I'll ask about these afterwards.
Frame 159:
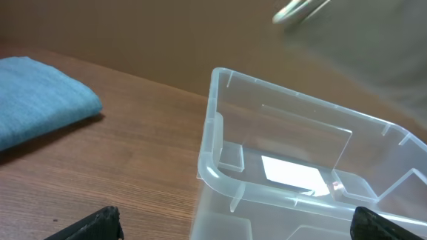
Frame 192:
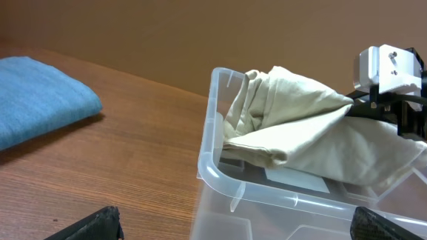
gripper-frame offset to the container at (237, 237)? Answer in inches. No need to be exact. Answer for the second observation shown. right by 0 inches / down by 4 inches / forward by 3 inches
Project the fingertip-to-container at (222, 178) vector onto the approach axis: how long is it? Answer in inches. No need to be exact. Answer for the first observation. about 3 inches
